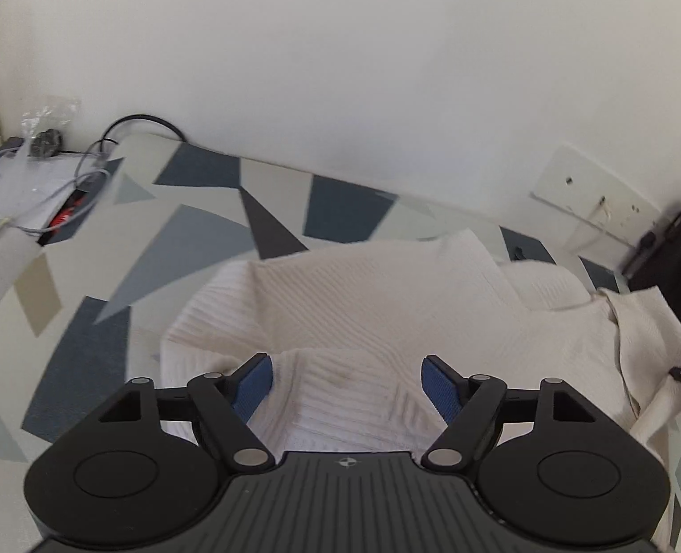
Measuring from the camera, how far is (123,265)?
0.879 feet

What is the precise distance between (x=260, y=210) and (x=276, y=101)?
140 millimetres

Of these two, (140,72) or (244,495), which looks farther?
(140,72)

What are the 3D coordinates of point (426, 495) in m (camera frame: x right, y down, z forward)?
(0.015, 0.039, 0.048)

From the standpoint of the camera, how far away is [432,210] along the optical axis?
1.400 ft

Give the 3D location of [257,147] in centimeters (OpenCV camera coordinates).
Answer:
(-10.8, -16.7, 40.1)

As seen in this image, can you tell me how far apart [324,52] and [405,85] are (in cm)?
10.0

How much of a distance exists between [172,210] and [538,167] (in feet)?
1.536

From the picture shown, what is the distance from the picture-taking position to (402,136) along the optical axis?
14.98 inches

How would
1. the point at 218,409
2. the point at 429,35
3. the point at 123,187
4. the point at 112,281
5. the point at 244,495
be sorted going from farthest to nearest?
the point at 123,187, the point at 429,35, the point at 112,281, the point at 218,409, the point at 244,495

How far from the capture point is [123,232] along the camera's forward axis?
0.962ft

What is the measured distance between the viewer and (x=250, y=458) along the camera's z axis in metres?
0.060

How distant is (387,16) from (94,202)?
0.388 meters

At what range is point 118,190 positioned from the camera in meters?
0.326

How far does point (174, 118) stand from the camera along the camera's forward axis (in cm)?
36.5

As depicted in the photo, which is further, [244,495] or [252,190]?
[252,190]

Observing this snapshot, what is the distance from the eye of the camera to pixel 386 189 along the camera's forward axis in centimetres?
43.3

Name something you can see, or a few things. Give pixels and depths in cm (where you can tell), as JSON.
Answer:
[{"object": "patterned tablecloth", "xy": [188, 236], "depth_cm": 30.3}, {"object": "white ribbed shirt", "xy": [389, 308]}]
